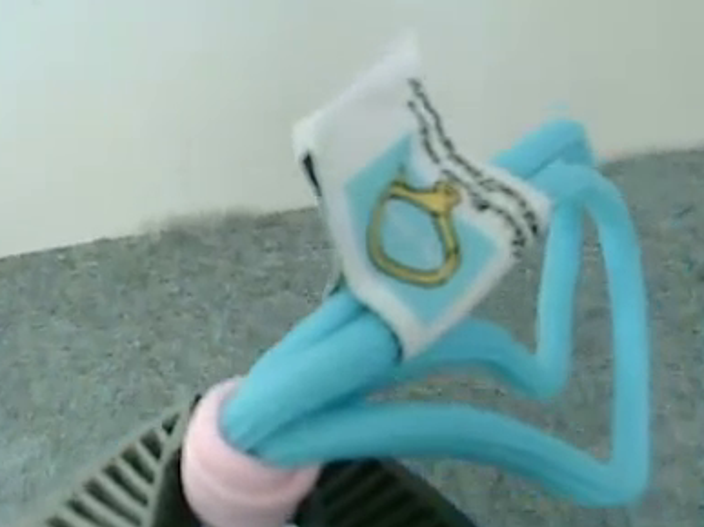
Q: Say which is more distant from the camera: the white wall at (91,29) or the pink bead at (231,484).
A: The white wall, I'd say.
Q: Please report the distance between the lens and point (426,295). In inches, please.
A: Maybe 3.8in.
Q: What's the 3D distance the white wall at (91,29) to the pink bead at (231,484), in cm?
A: Approximately 29.5cm.
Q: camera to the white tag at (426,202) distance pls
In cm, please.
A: I'd estimate 9.7cm.
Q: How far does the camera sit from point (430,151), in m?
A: It's roughly 0.098m from the lens.
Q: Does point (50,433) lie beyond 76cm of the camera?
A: Nope.
